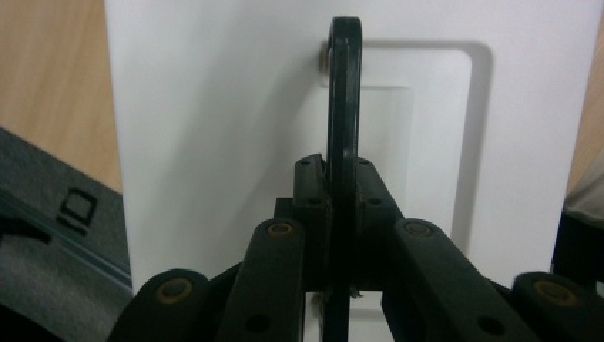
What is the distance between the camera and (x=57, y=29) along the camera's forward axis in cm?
30.6

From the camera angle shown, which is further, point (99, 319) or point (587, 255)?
point (99, 319)

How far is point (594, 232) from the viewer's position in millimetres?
377

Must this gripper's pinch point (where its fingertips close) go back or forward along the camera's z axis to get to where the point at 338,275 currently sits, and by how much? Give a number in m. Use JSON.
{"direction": "back", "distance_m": 0.026}

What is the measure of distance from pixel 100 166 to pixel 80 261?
1010 mm

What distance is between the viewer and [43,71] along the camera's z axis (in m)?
0.316

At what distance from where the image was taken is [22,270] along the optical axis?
44.22 inches

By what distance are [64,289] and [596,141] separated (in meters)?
1.477

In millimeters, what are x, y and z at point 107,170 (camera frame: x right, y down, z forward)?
(-203, 0, 323)

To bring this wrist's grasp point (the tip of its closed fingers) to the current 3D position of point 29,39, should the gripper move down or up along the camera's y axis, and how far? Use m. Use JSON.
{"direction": "up", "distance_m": 0.141}

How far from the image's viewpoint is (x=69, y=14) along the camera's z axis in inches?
11.90

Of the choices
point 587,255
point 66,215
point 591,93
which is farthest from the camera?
point 66,215

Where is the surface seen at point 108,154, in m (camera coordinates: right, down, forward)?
(-0.200, -0.017, 0.320)

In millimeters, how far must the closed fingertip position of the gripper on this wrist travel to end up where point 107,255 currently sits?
1213

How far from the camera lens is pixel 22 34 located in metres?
0.313

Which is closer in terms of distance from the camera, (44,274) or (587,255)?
(587,255)

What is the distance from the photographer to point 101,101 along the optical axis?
1.022 feet

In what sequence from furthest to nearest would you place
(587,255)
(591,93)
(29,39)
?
1. (587,255)
2. (29,39)
3. (591,93)

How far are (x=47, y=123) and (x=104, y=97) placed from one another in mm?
75

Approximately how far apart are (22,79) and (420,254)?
422mm

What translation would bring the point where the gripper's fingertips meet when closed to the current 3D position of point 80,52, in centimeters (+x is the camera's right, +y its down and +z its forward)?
(-23.1, -12.6, 19.4)

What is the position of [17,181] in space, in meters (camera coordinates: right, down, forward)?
(-0.985, 0.039, 1.066)

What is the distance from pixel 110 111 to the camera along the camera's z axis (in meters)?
0.312

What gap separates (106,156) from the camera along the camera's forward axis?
320 millimetres

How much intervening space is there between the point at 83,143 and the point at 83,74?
0.229ft

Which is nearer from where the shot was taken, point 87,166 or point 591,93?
point 591,93

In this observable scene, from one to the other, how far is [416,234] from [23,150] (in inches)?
54.32
